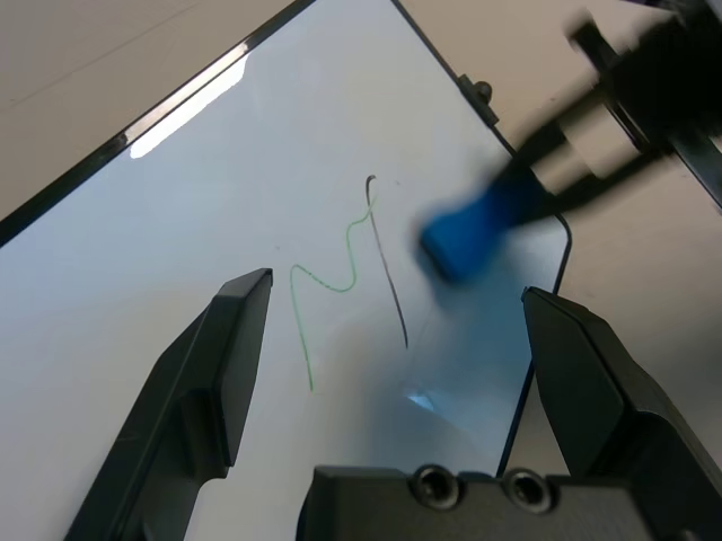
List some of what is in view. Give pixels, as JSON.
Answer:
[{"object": "dark stroke", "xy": [389, 271]}]

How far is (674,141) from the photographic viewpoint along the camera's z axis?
6.50 inches

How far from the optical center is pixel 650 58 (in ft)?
0.551

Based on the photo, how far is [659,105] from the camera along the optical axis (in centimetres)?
16.2
